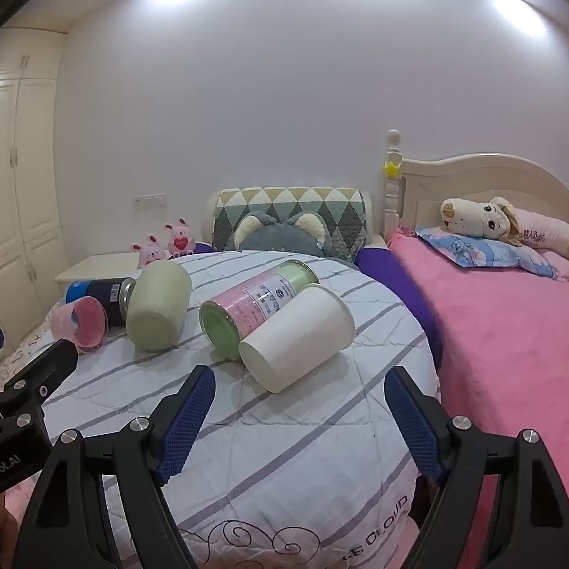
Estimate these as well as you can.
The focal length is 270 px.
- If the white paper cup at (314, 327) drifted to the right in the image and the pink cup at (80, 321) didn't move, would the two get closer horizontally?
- no
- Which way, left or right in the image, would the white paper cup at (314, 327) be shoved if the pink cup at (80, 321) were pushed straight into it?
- right
